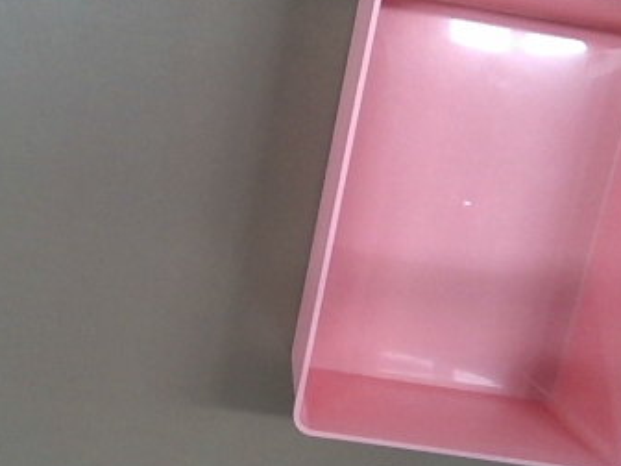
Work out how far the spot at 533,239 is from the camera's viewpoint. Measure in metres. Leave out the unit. 0.60
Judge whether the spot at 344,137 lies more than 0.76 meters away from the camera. No
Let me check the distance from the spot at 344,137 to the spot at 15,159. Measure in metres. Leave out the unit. 0.25
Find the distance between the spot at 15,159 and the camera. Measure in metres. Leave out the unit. 0.52
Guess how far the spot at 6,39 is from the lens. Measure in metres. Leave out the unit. 0.50
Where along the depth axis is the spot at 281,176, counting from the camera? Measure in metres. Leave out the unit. 0.56
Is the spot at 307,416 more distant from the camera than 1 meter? No
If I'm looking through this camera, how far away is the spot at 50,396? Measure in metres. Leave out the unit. 0.57
